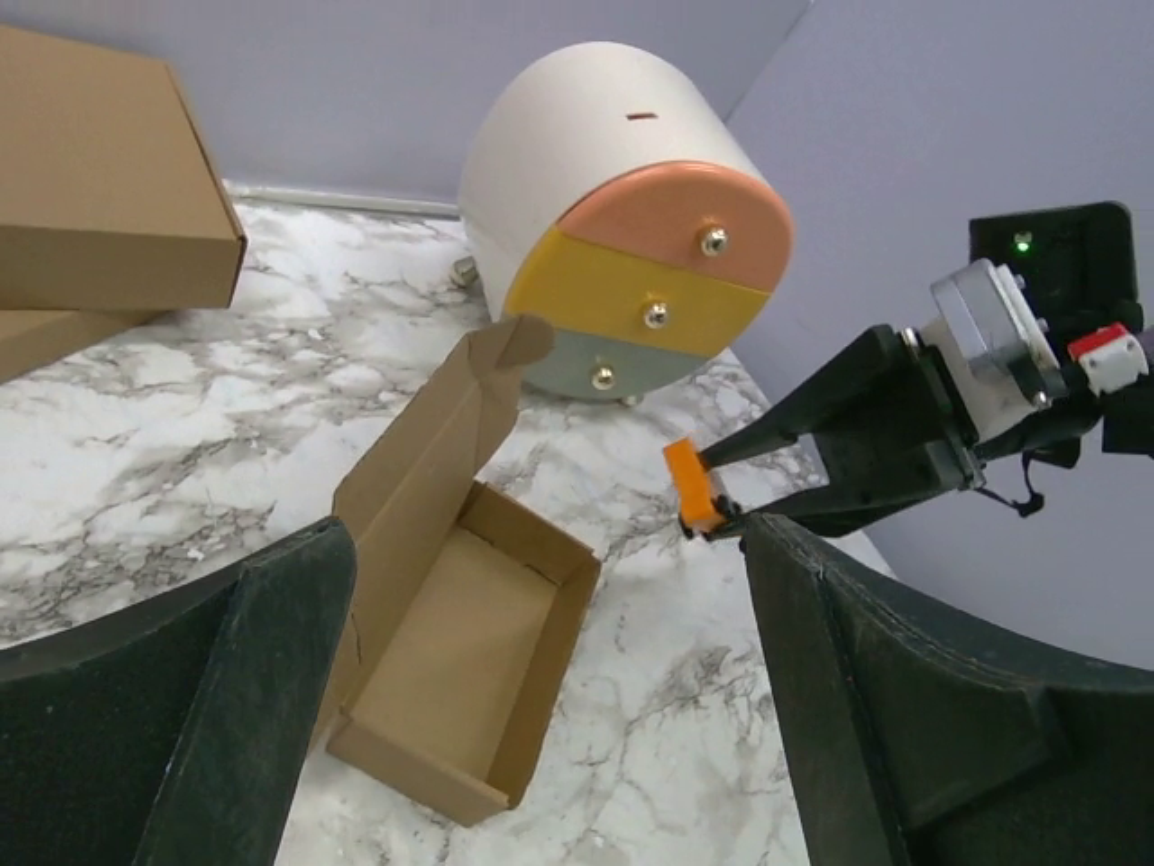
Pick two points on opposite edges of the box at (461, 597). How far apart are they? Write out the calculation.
Real span: about 25.8 cm
Edges: (443, 812), (485, 329)
Span in pixels = sqrt((485 - 443)^2 + (812 - 329)^2) = 485 px
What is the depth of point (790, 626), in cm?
12.0
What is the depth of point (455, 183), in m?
0.739
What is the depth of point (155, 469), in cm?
41.6
